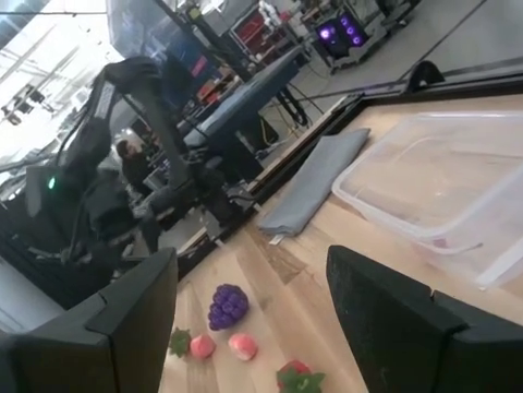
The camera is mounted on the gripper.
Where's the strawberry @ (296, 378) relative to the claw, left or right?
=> right
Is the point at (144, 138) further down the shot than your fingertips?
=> no
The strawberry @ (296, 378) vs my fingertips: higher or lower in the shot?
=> lower
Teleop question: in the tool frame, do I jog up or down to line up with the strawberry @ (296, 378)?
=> down
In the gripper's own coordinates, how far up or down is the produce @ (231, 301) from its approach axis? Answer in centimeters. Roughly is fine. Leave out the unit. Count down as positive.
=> 24
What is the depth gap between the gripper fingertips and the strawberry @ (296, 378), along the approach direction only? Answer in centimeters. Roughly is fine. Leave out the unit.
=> 14
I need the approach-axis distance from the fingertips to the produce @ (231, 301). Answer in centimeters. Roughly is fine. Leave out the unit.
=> 30
